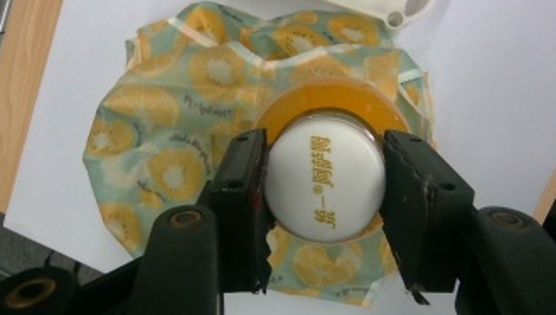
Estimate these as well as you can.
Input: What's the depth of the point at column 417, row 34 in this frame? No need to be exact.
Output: 13 inches
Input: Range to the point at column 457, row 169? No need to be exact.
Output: 13 inches
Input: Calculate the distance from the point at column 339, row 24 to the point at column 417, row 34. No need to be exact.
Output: 3 inches
